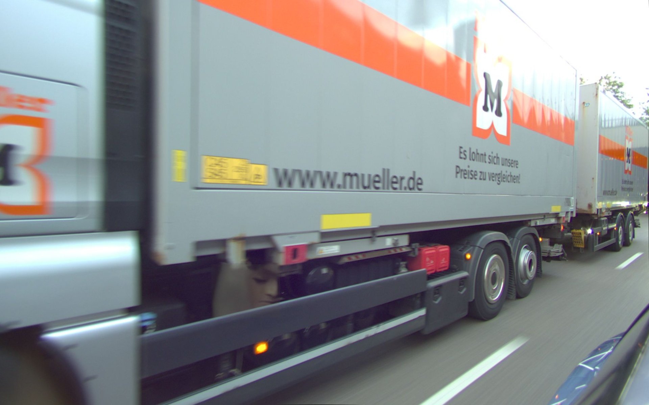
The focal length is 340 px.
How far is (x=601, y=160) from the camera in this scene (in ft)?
23.4

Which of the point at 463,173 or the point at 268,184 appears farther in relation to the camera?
the point at 463,173

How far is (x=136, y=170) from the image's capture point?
1791 millimetres

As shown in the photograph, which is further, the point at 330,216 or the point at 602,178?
the point at 602,178

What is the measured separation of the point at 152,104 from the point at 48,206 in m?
0.63

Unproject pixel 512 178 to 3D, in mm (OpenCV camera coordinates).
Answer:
(2482, -256, 4337)

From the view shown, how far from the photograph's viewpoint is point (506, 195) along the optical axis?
421cm

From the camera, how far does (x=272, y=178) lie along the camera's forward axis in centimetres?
199

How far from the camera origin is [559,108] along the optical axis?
5.52 m

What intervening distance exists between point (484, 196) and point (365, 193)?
198cm

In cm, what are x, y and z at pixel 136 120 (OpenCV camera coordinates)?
(-87, -36, 158)

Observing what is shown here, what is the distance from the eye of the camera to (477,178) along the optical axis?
375 cm

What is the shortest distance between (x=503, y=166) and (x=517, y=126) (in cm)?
65

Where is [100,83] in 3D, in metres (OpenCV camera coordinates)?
(-1.01, -0.51, 1.55)

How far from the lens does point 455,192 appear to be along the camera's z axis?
11.3ft

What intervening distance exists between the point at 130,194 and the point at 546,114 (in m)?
5.78

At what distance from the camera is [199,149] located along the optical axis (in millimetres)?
1665

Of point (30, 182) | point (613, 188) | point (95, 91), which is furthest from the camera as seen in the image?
point (613, 188)

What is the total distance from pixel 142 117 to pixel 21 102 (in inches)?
17.5

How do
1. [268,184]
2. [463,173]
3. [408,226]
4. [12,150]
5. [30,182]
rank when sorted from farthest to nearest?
1. [463,173]
2. [408,226]
3. [268,184]
4. [30,182]
5. [12,150]

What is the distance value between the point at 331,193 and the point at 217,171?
2.80ft

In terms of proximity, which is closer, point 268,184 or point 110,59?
point 110,59

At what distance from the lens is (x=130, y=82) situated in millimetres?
1638
